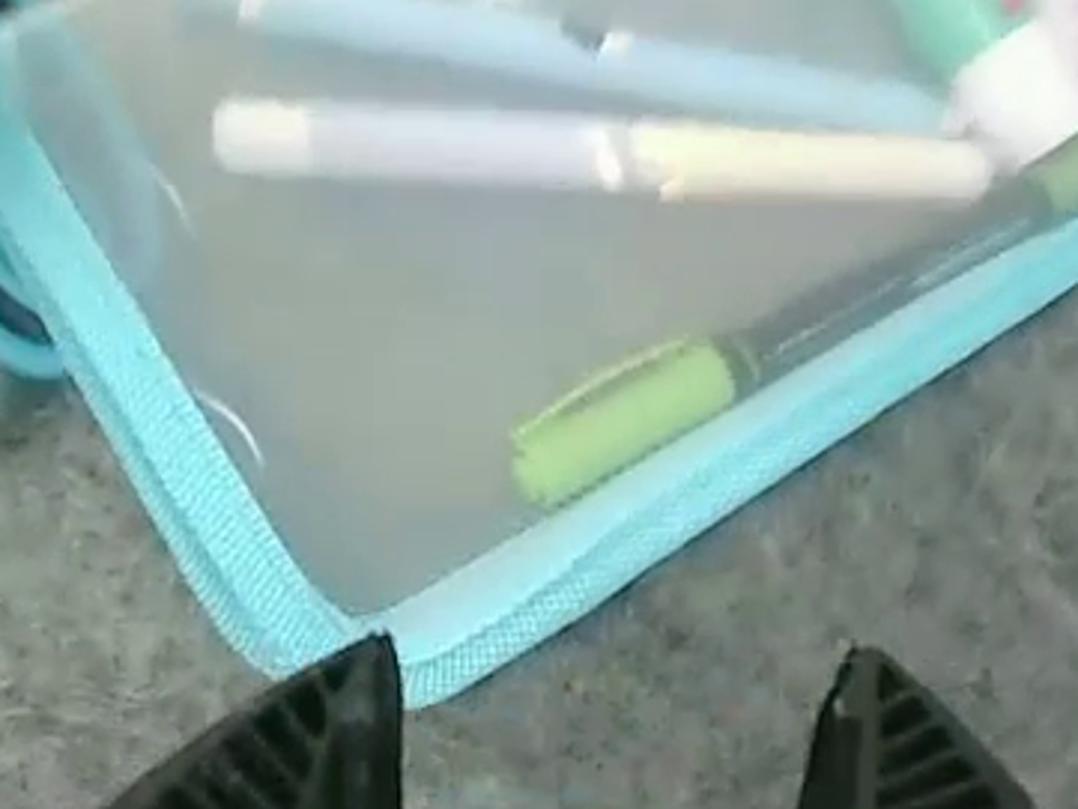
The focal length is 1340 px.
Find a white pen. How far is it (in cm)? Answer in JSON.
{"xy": [264, 135], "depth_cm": 23.9}
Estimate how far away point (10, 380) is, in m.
0.226
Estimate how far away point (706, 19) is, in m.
0.258
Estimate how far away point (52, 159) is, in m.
0.231
